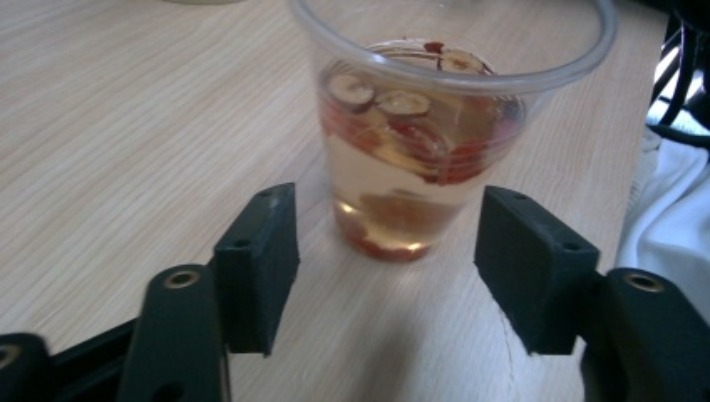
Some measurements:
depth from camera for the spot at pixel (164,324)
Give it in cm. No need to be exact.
6 centimeters
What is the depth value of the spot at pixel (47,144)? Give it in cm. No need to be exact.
17 centimeters
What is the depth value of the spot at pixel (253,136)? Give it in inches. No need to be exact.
7 inches
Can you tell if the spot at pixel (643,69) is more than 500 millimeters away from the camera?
no
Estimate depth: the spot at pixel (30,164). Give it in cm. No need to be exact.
16 centimeters
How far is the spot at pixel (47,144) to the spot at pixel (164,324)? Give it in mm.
165 millimeters
